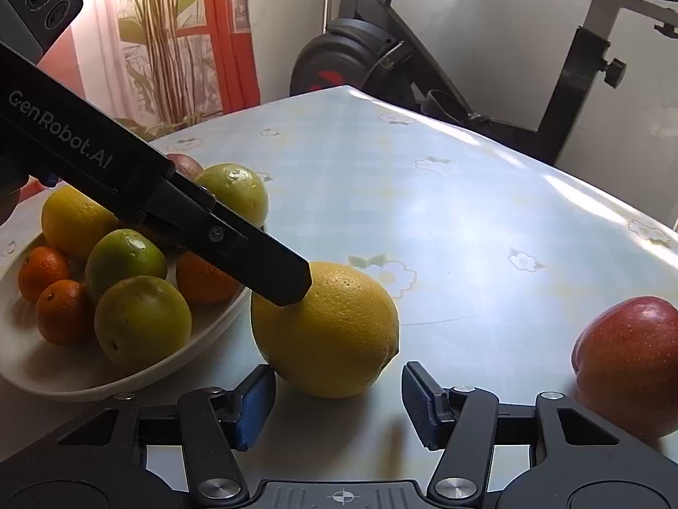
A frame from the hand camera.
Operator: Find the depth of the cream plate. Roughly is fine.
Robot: Approximately 0.17 m
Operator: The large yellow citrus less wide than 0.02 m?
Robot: Nope
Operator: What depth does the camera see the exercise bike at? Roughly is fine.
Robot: Approximately 0.78 m
